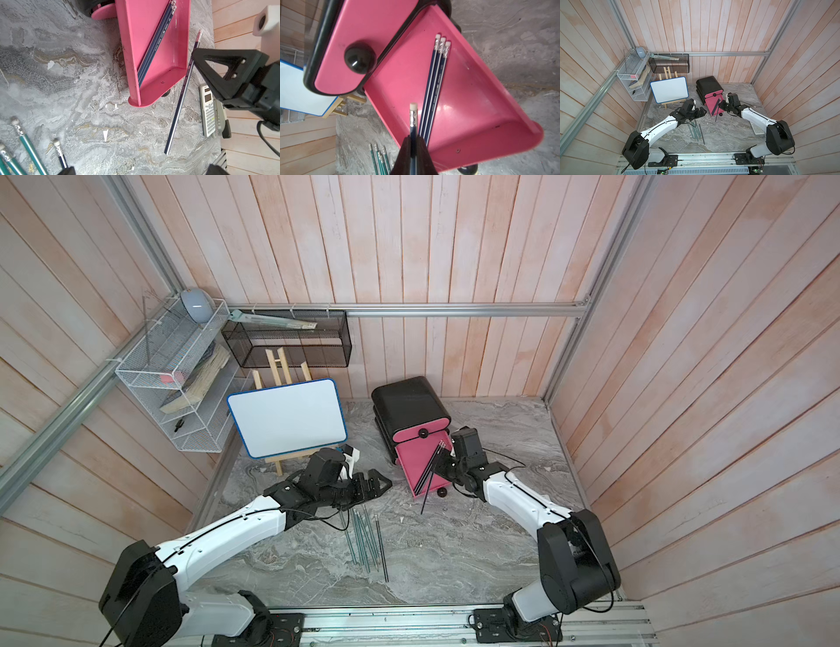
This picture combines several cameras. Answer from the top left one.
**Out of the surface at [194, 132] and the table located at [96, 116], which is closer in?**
table located at [96, 116]

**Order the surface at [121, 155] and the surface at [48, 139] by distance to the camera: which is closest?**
surface at [48, 139]

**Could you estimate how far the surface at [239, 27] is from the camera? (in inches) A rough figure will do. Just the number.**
23

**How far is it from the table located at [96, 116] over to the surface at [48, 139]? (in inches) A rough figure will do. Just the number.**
3

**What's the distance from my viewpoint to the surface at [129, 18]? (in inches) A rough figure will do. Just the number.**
7

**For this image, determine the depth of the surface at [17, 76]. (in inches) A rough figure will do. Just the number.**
7

